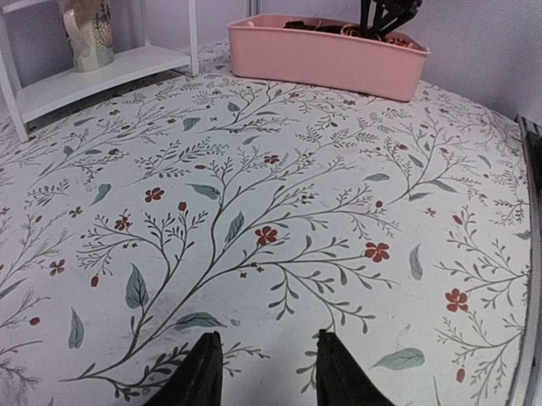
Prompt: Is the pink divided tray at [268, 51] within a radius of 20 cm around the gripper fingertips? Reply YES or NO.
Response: NO

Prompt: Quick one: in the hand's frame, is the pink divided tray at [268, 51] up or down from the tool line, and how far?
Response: 11.6 cm up

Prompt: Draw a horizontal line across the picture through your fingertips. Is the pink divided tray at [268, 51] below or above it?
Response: above

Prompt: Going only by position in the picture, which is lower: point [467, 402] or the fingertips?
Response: point [467, 402]

